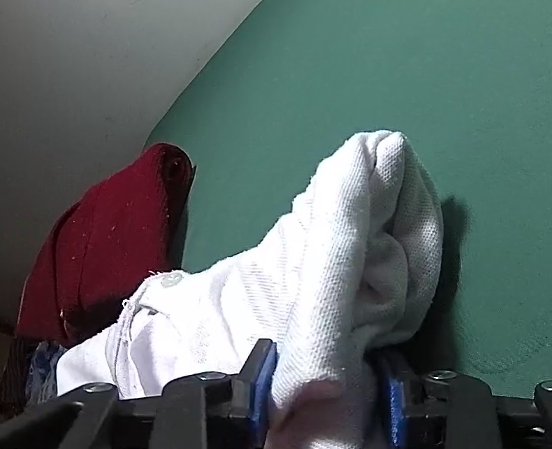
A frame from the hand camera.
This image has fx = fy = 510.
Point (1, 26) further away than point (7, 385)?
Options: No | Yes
No
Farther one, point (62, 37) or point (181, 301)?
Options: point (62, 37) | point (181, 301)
point (62, 37)
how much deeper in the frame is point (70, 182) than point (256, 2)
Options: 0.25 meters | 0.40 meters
0.40 meters
